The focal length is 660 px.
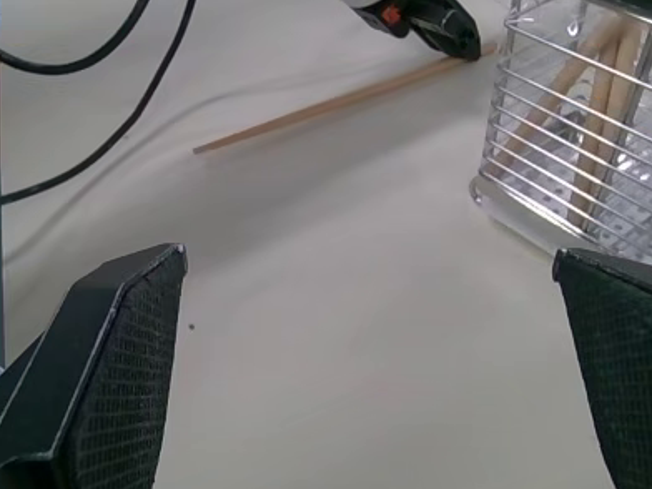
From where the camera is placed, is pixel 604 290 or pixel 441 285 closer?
pixel 604 290

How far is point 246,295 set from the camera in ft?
1.04

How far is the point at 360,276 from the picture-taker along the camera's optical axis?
1.061 ft

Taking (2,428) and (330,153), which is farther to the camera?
(330,153)

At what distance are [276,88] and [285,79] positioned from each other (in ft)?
0.05

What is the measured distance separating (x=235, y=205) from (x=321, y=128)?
0.08 meters

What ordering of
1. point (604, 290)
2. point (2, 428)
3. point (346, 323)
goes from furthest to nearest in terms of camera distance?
point (346, 323)
point (604, 290)
point (2, 428)

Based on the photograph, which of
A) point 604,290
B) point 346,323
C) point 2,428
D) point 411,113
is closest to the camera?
point 2,428

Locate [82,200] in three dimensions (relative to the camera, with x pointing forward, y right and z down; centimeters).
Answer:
(36.6, -14.0, -2.5)

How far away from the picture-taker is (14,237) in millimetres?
348

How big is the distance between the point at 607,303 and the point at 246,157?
0.32m

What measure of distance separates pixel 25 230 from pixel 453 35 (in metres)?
0.29

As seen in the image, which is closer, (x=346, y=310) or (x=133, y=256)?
(x=133, y=256)

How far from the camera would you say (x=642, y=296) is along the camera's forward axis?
0.08 m

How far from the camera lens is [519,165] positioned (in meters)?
0.37

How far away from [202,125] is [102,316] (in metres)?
0.36

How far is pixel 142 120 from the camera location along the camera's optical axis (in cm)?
41.8

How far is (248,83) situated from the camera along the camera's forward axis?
0.45 m

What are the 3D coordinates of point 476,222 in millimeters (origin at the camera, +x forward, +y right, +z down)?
(349, 78, -12)

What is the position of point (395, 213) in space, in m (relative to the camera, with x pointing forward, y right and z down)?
(0.355, 0.036, -0.017)

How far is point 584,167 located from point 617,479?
0.25 metres

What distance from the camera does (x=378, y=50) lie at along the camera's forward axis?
475mm

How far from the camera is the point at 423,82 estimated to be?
17.61 inches
